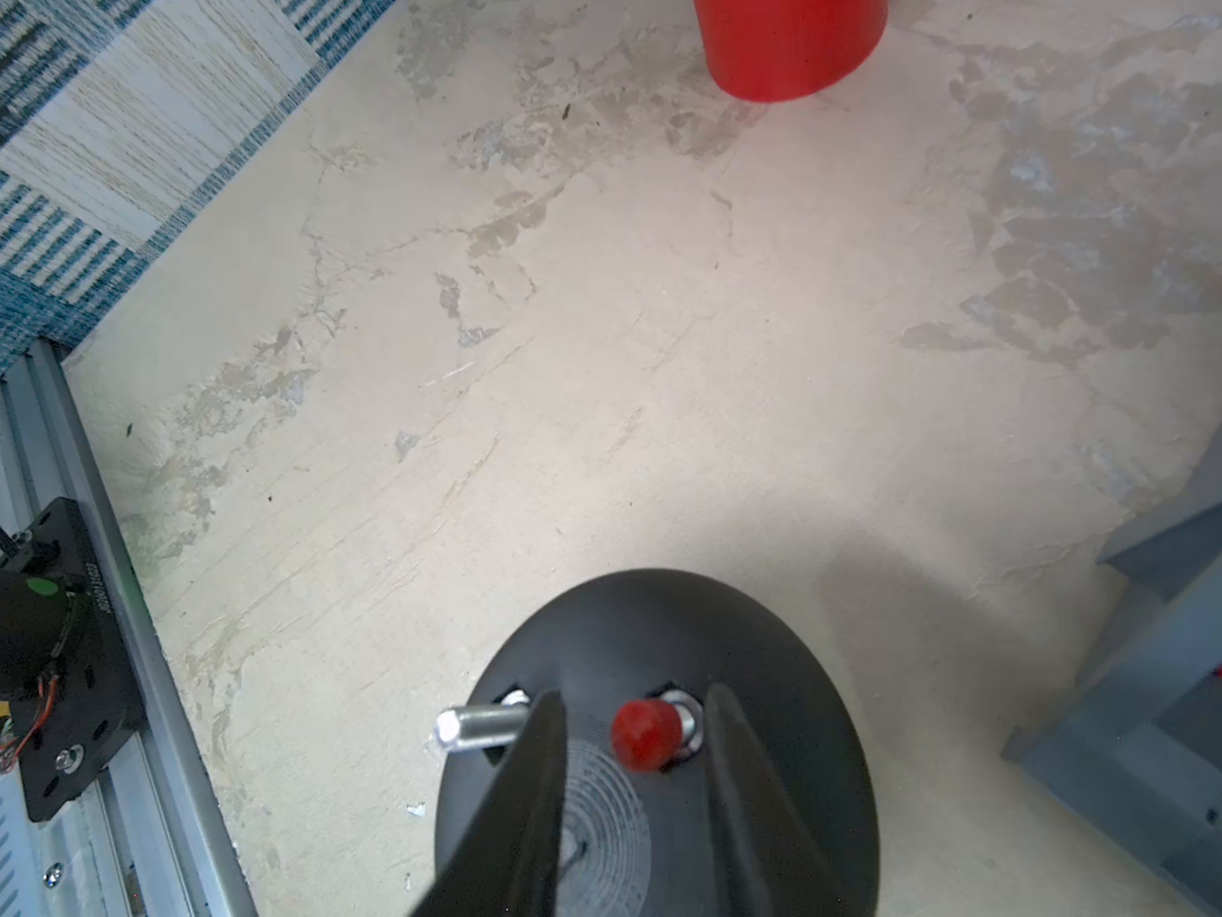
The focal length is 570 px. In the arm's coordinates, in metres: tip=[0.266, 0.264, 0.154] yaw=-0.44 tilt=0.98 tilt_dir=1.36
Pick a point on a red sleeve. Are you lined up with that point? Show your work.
Red sleeve: pixel (646, 731)
Where the gripper would land if lowered straight down: (668, 730)
Gap right in the image ≈ -0.004 m
Gap up in the image ≈ 0.001 m
Image right, in the arm's axes = (cos(yaw), sin(yaw)) = (cos(-0.44), sin(-0.44)) = (0.905, -0.426)
Image up, in the arm's axes = (-sin(yaw), cos(yaw)) = (0.426, 0.905)
Move = gap right × image right + gap up × image up = -0.004 × (0.905, -0.426) + 0.001 × (0.426, 0.905) = (-0.003, 0.003) m
Goal = tip + move = (0.266, 0.264) + (-0.003, 0.003) = (0.263, 0.267) m
Distance to move = √((-0.003)² + 0.003²) = 0.004 m
Lined up (within 0.02 m)? 0.004 < 0.02, so yes
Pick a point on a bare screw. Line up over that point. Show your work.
Bare screw: pixel (470, 728)
Where the gripper would land if lowered straight down: (668, 730)
Gap right in the image ≈ -0.041 m
Gap up in the image ≈ 0.001 m
Image right, in the arm's axes = (cos(yaw), sin(yaw)) = (cos(-0.44), sin(-0.44)) = (0.905, -0.426)
Image up, in the arm's axes = (-sin(yaw), cos(yaw)) = (0.426, 0.905)
Move = gap right × image right + gap up × image up = -0.041 × (0.905, -0.426) + 0.001 × (0.426, 0.905) = (-0.037, 0.018) m
Goal = tip + move = (0.266, 0.264) + (-0.037, 0.018) = (0.229, 0.282) m
Distance to move = √((-0.037)² + 0.018²) = 0.041 m
Lined up to begin with (within 0.02 m)? 0.041 ≥ 0.02, so no
